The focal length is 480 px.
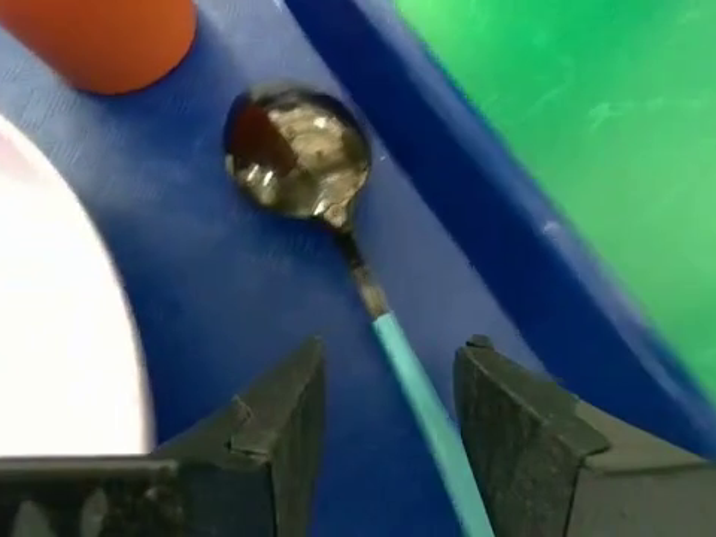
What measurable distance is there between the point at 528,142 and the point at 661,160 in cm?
4.3

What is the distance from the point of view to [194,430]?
2.52 inches

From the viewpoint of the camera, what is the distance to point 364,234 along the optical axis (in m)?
0.153

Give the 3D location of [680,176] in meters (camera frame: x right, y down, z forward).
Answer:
(0.105, -0.030, 0.158)

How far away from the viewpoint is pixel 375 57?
5.87 inches

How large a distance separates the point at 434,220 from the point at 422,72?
4.4cm

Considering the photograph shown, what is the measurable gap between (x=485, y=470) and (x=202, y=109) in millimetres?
145

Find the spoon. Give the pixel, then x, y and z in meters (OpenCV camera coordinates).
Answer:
[319, 196], at (-0.011, -0.021, 0.144)

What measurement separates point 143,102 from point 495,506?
0.165 m

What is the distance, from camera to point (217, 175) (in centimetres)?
16.0

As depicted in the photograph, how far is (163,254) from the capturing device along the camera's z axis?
15.2 centimetres

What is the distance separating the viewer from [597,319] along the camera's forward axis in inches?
4.72

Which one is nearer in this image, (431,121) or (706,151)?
(431,121)

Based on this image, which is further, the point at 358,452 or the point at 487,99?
the point at 487,99

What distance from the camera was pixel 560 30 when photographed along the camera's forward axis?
0.176m

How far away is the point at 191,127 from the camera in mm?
166

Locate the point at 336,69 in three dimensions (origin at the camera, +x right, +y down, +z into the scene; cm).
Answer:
(-0.8, -6.9, 16.6)

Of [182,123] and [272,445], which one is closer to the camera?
[272,445]
